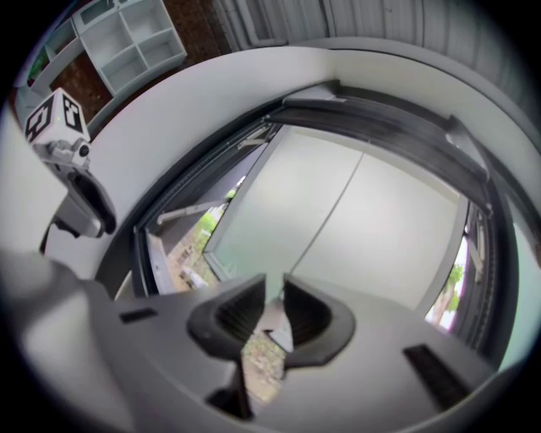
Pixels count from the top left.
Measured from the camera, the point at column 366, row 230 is 0.337 metres away.
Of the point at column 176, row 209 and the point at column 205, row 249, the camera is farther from the point at column 205, row 249.
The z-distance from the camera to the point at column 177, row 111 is 0.275 metres.
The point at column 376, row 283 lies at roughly 0.285 metres from the camera.
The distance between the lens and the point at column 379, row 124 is 0.284 metres.
